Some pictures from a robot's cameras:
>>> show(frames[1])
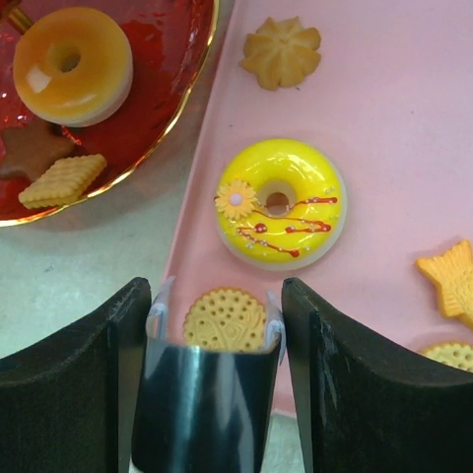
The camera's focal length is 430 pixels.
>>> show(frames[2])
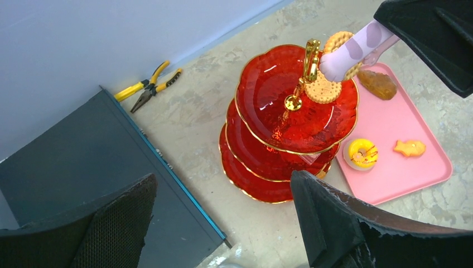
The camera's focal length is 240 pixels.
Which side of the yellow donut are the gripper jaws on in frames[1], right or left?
Right.
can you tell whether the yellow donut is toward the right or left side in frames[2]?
Right.
